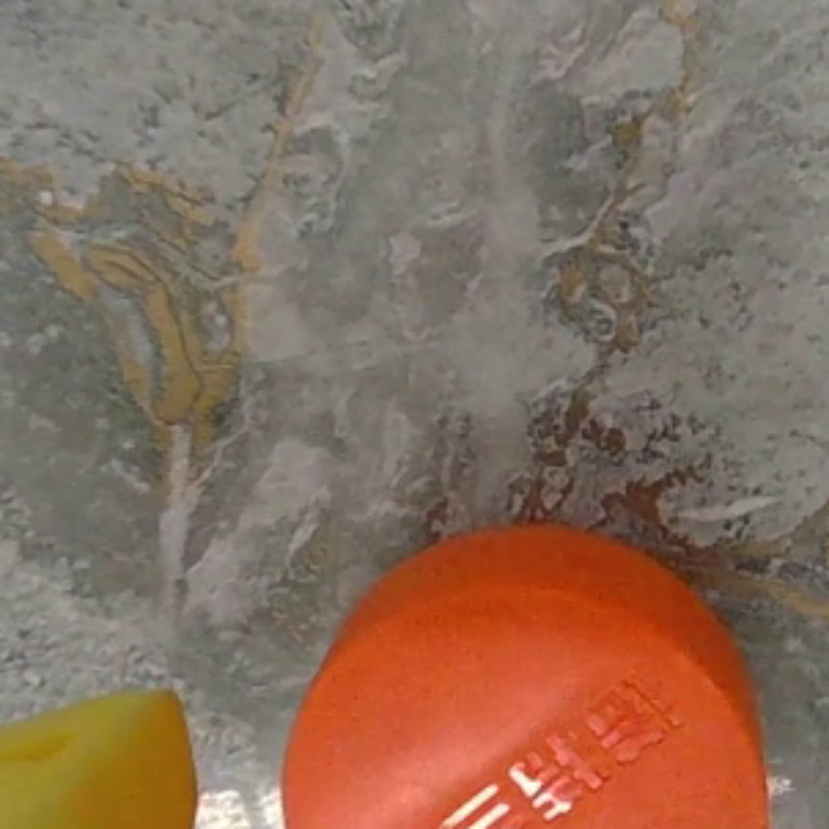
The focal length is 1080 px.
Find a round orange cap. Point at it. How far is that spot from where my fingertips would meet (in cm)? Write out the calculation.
Where the fingertips would meet: at (556, 733), depth ≈ 9.3 cm
Round orange cap: at (525, 764), depth ≈ 10.6 cm
Ahead = object depth - fingertip depth = 10.6 - 9.3 = 1.3 cm
Right of the fingertips ≈ -0.3 cm
Down from the fingertips ≈ 0.8 cm
Distance = sqrt(ahead^2 + right^2 + down^2) = sqrt(1.3^2 + (-0.3)^2 + 0.8^2) = 1.6 cm
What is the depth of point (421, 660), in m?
0.107
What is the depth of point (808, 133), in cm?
11.3
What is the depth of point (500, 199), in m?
0.117
